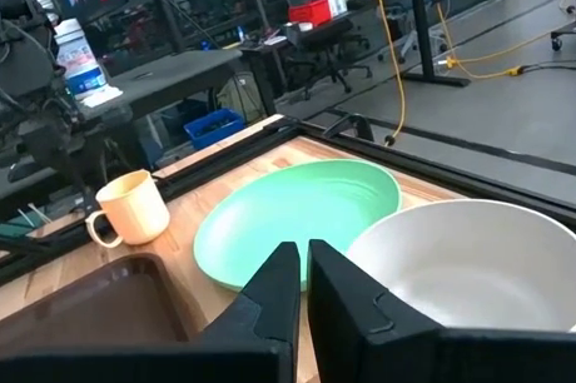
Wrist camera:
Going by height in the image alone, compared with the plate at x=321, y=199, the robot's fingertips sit lower.
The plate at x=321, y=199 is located 17.0 in from the end effector's fingertips.
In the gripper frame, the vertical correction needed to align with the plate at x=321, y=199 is 5.9 in down.
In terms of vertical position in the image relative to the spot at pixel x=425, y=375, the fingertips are further up.
